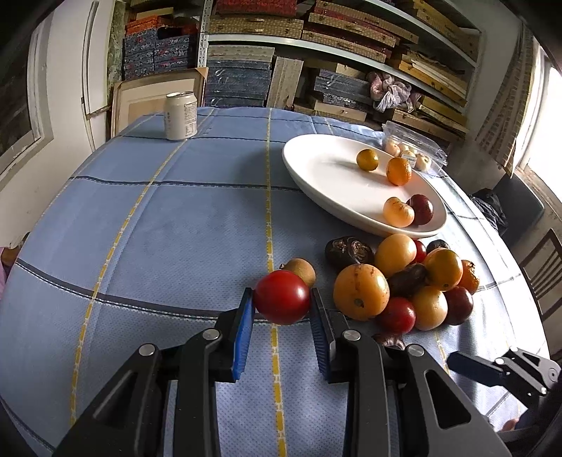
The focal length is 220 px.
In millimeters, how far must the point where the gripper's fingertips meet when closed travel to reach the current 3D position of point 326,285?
62

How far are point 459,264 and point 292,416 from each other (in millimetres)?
180

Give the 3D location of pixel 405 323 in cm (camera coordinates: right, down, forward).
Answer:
(9.6, 6.6, 14.0)

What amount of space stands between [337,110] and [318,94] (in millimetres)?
159

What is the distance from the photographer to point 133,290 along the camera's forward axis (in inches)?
5.70

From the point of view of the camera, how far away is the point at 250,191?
0.255 metres

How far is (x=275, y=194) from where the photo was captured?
0.256m

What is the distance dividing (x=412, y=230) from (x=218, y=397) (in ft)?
0.872

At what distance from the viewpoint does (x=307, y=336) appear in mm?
148

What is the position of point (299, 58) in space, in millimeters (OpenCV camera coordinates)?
(106, -1131, 1003)

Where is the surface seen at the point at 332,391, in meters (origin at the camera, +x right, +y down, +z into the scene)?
(0.035, 0.105, 0.120)

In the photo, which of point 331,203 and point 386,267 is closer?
point 386,267

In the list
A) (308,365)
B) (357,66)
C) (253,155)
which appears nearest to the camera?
(308,365)

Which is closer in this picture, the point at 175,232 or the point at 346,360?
the point at 346,360

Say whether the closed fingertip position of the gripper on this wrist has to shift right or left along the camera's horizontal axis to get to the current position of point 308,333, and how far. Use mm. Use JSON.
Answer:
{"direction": "right", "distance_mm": 20}

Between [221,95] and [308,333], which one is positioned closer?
[308,333]

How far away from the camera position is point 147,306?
0.140 metres

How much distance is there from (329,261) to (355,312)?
0.055 metres

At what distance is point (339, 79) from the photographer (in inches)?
40.16

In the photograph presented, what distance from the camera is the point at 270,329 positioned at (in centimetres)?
14.8

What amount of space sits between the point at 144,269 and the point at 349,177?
29.7cm

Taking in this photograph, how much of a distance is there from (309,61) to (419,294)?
146.0 centimetres

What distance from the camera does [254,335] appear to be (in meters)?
0.143

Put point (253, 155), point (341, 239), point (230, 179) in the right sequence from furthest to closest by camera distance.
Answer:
1. point (253, 155)
2. point (230, 179)
3. point (341, 239)

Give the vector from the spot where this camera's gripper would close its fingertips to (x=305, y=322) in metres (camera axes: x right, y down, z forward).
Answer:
(0.018, 0.028, 0.025)

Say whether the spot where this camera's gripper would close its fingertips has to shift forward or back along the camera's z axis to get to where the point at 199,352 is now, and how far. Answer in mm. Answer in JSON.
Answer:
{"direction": "back", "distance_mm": 63}

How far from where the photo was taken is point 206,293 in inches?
6.24
